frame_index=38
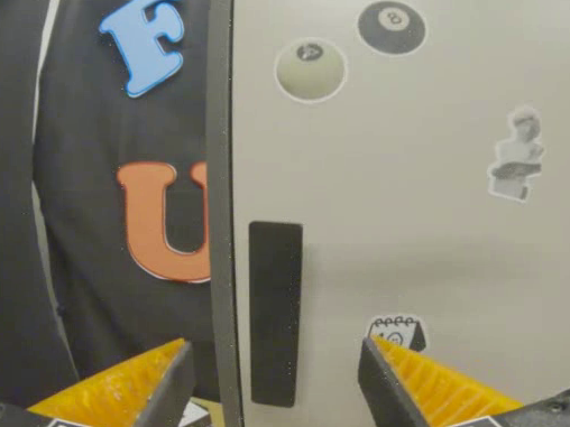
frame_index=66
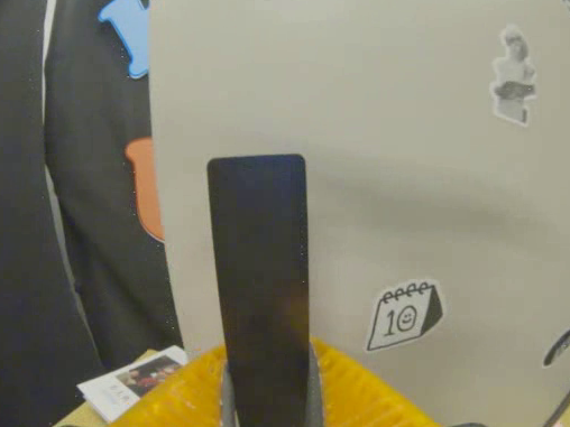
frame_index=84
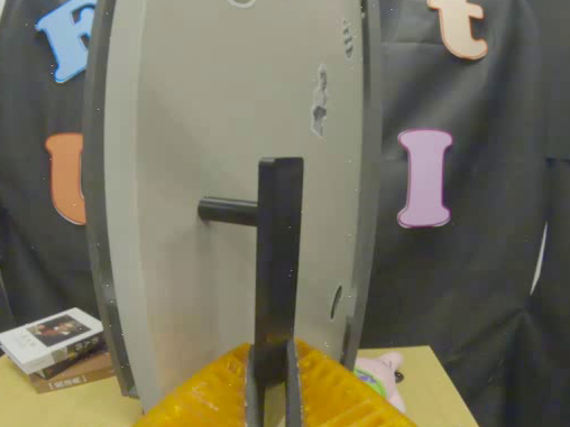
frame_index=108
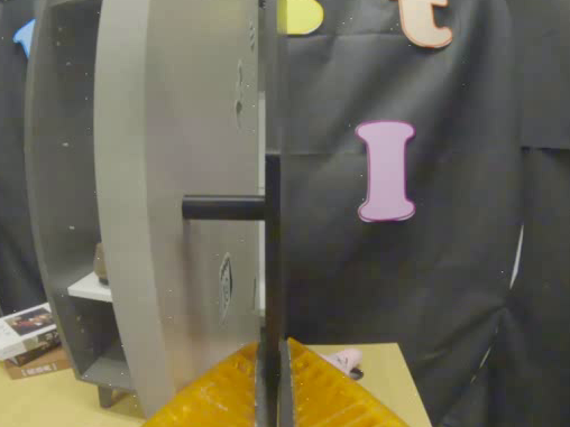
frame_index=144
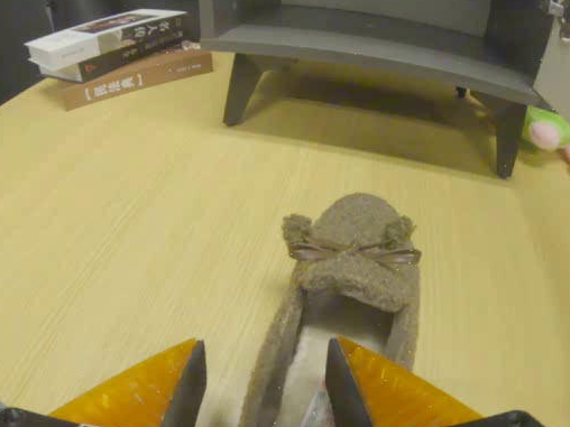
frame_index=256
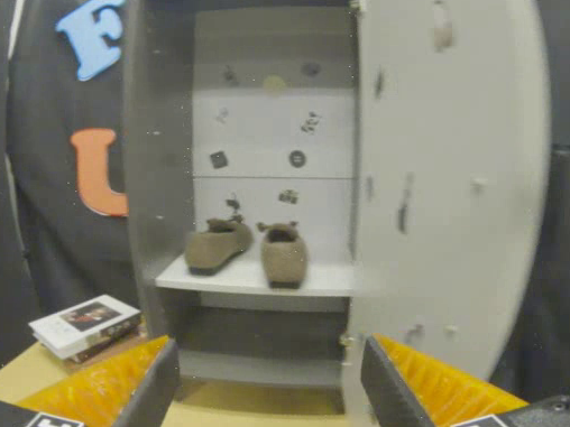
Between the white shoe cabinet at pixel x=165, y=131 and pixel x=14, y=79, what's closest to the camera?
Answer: That would be the white shoe cabinet at pixel x=165, y=131.
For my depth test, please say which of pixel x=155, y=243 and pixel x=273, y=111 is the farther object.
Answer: Pixel x=273, y=111 is farther.
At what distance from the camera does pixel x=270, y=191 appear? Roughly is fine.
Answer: I'd estimate 80 cm.
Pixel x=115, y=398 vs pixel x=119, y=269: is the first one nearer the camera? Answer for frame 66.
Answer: Yes.
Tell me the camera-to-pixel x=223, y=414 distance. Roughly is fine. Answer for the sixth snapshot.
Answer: Depth: 64 cm.
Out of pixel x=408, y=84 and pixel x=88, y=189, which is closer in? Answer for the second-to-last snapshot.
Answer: Pixel x=88, y=189 is closer to the camera.
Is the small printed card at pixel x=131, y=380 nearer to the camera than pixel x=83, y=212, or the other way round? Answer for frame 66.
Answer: Should be the small printed card at pixel x=131, y=380.
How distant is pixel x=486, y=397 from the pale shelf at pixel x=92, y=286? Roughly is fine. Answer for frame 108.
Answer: Looks like 131 cm.
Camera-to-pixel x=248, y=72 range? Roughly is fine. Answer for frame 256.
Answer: Around 75 cm.
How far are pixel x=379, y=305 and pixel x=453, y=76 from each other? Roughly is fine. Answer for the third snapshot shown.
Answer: Looks like 82 cm.
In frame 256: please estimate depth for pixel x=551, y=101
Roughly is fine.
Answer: Somewhere near 91 cm.
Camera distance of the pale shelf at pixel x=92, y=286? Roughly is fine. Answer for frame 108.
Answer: The depth is 57 cm.
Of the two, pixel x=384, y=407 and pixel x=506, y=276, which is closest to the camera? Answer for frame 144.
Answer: It looks like pixel x=384, y=407 is nearer.
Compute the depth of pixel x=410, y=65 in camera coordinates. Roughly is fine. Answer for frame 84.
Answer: Pixel x=410, y=65 sits about 92 cm away.
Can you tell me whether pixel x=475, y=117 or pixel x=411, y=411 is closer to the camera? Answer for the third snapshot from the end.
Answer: Pixel x=411, y=411 is closest.
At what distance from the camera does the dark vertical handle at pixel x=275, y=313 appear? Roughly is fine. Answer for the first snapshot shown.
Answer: About 25 cm from the camera.
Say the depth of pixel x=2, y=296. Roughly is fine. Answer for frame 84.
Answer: Its depth is about 94 cm.
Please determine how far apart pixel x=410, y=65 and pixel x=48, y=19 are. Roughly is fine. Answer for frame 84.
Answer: Straight line: 120 cm.
